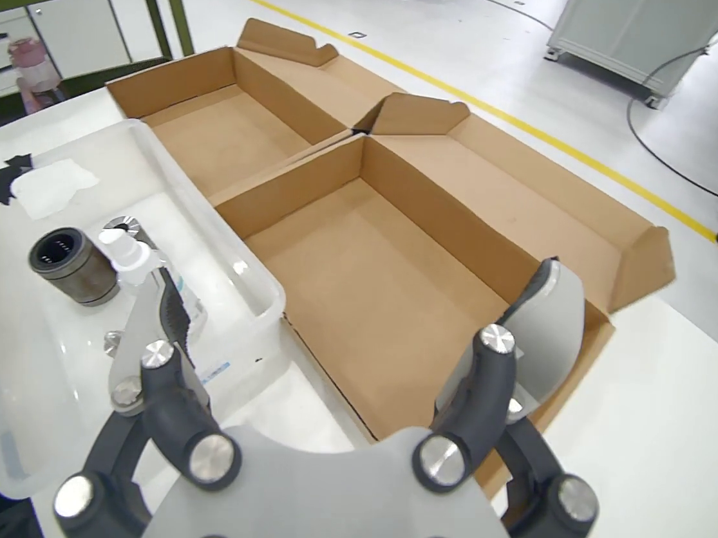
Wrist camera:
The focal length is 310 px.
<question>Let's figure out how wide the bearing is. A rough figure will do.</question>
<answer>~51 mm.</answer>
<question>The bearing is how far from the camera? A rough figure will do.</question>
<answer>~266 mm.</answer>
